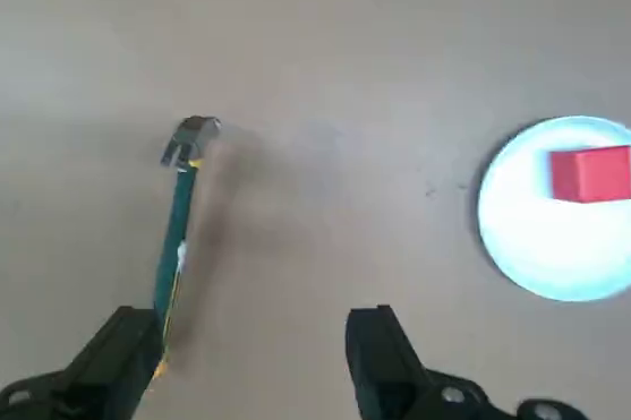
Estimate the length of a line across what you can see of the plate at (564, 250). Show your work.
True span: about 18.5 cm
Edges: (560, 118), (560, 300)
Span in the image = 300 - 118 = 182 px
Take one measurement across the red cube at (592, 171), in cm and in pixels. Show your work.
True span: about 4.8 cm
Edges: (590, 148), (595, 200)
Span in the image = sqrt((595 - 590)^2 + (200 - 148)^2) = 52 px
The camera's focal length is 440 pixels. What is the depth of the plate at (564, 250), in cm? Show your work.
Distance from the camera = focal length * true span / span in the image = 440 * 18.5 / 182 = 44.7 cm
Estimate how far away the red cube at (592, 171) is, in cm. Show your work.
Distance from the camera = focal length * true span / span in the image = 440 * 4.8 / 52 = 40.6 cm
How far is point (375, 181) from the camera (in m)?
0.464
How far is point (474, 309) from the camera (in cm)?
46.2
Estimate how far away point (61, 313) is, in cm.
49.8
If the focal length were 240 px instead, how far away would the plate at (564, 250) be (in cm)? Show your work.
Distance from the camera = focal length * true span / span in the image = 240 * 18.5 / 182 = 24.4 cm
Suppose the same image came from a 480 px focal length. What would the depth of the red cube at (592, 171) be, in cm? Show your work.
Distance from the camera = focal length * true span / span in the image = 480 * 4.8 / 52 = 44.3 cm
